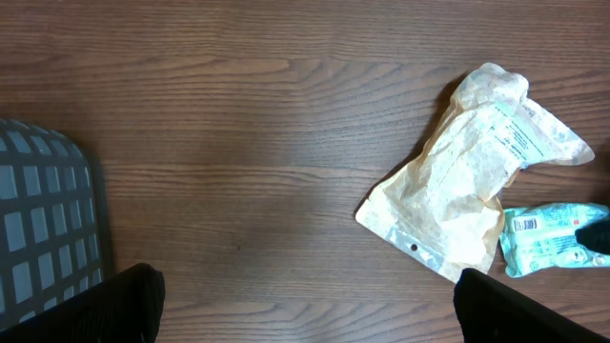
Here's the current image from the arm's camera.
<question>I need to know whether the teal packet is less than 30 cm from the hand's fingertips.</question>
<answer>No.</answer>
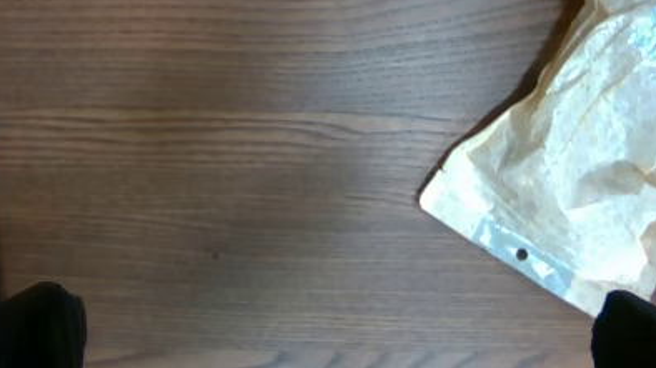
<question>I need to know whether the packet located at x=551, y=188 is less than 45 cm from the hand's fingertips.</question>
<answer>Yes.</answer>
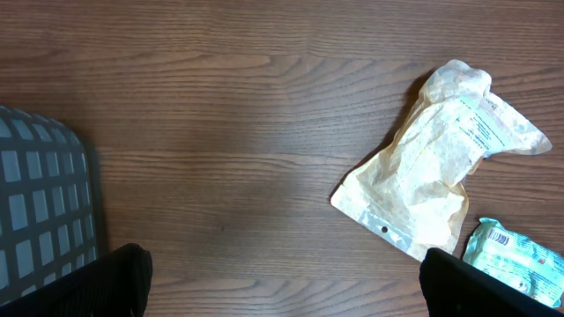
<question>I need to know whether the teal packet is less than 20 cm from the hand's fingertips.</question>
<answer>No.</answer>
